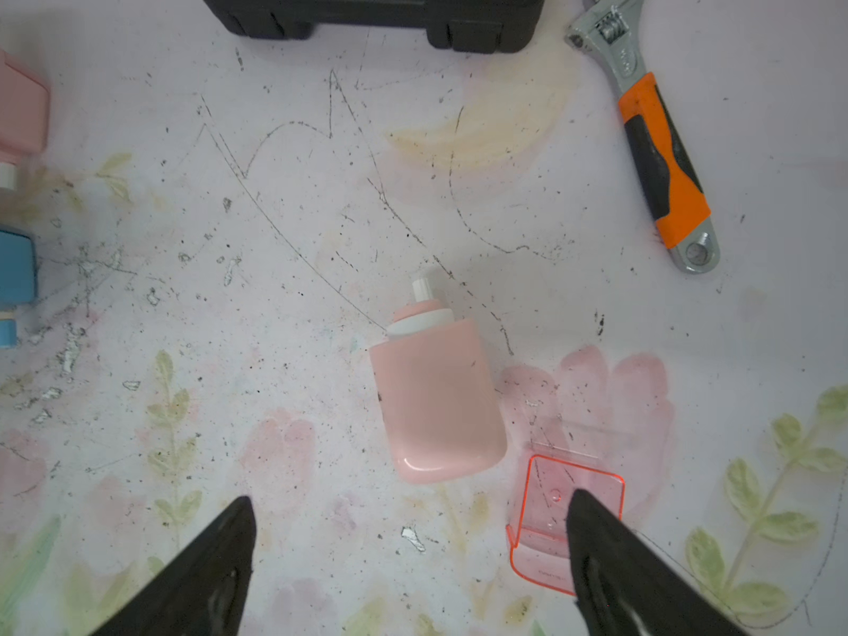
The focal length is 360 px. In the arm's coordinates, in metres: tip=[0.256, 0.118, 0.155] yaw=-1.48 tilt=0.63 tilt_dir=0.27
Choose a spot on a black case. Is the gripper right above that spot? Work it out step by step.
Black case: pixel (466, 25)
Going straight down, the gripper lands at: (426, 456)
Error right in the image ≈ 0.023 m
Error up in the image ≈ 0.237 m
Image right, in the arm's axes = (cos(yaw), sin(yaw)) = (cos(-1.48), sin(-1.48)) = (0.091, -0.996)
Image up, in the arm's axes = (-sin(yaw), cos(yaw)) = (0.996, 0.091)
Move = error right × image right + error up × image up = 0.023 × (0.091, -0.996) + 0.237 × (0.996, 0.091) = (0.238, -0.001) m
New position = tip + move = (0.256, 0.118) + (0.238, -0.001) = (0.494, 0.117) m
Distance to move = √(0.238² + (-0.001)²) = 0.238 m
Lined up (within 0.02 m)? 0.238 ≥ 0.02, so no
